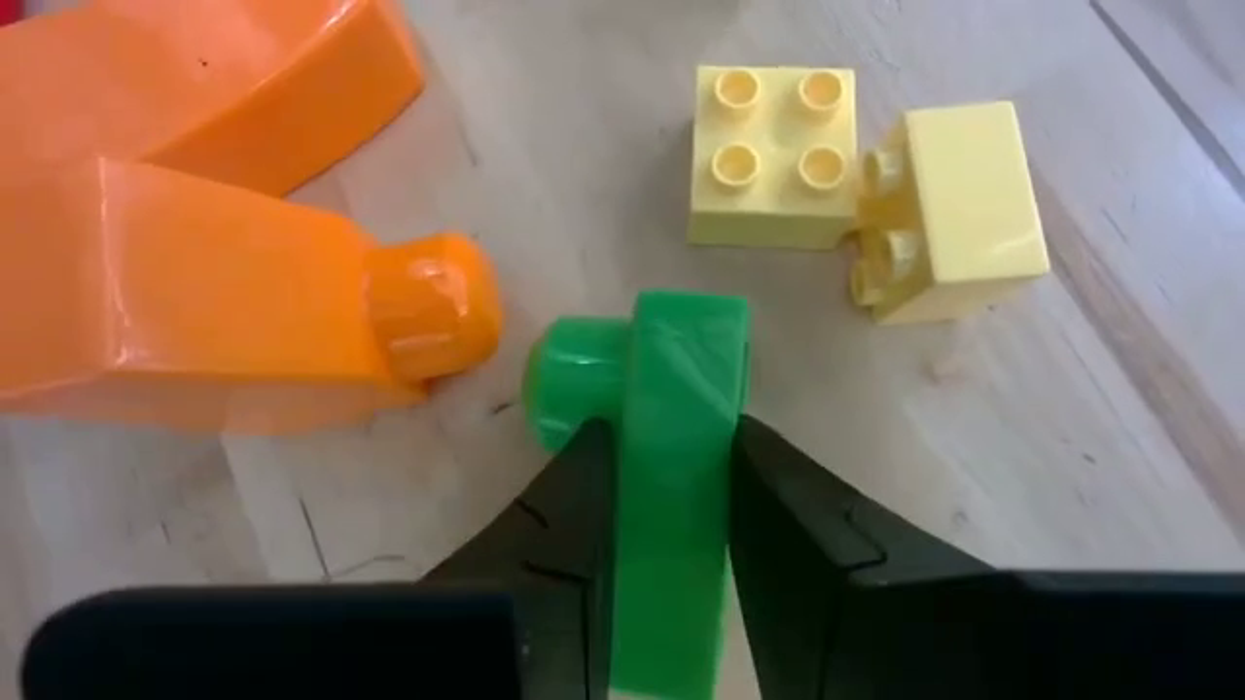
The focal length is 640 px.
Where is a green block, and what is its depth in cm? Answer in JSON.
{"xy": [646, 372], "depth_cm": 10.2}
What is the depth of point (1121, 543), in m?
0.123
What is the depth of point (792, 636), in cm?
7.1
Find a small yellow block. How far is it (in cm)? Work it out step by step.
Position in the image: (775, 177)
Endpoints: (771, 245), (779, 68)
Span in pixels = √((779 - 771)² + (245 - 68)²) = 177 px
Physical span ≈ 3.4 cm
Depth = focal length · physical span / span in pixels = 640 · 3.4 / 177 = 12.3 cm
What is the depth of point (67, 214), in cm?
7.8
